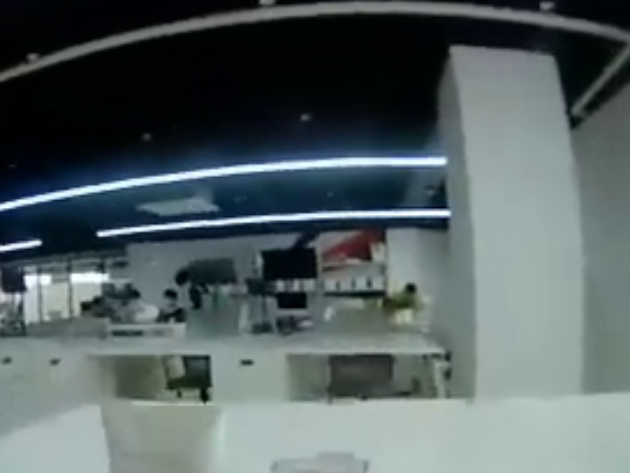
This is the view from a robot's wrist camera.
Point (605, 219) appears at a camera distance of 118 inches.
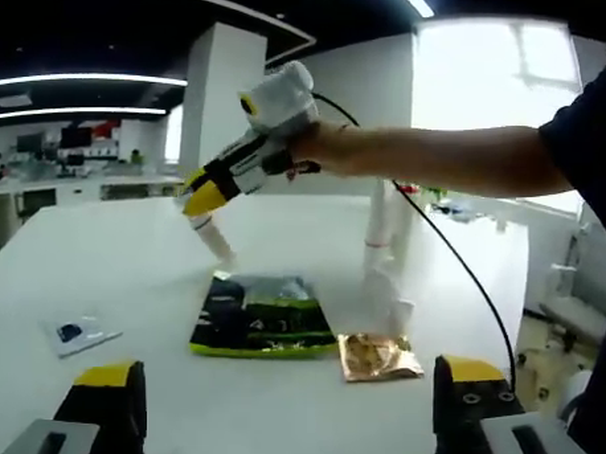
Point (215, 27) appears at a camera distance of 92 inches.
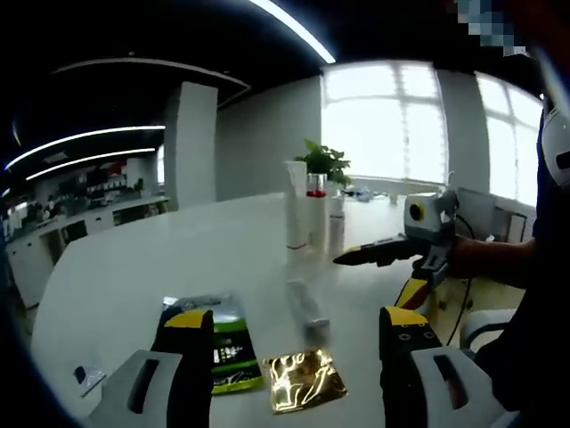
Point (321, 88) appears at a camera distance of 85 inches.
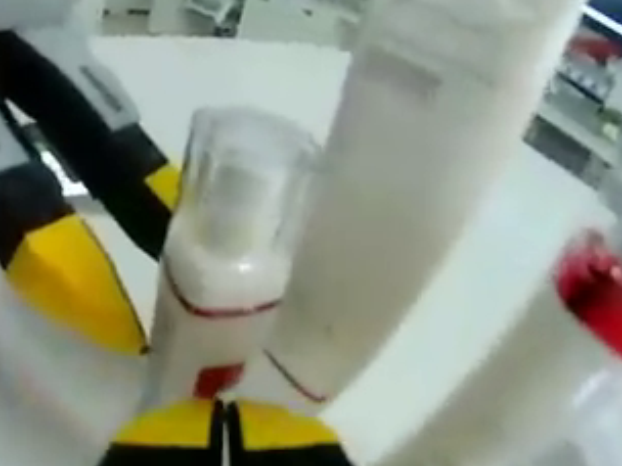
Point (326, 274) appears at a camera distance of 5 inches.
